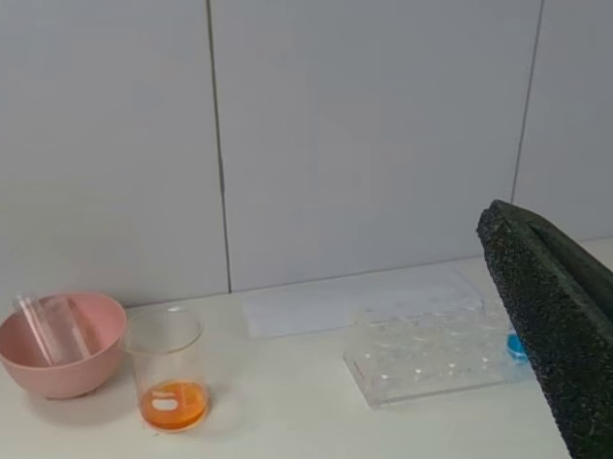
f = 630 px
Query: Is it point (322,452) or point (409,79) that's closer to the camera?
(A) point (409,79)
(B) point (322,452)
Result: (B)
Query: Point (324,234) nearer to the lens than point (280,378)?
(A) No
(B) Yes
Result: (A)
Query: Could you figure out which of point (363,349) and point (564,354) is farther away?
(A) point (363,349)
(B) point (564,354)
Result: (A)
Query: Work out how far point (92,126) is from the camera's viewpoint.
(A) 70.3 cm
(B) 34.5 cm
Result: (A)
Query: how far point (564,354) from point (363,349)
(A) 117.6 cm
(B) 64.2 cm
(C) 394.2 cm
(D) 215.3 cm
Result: (B)
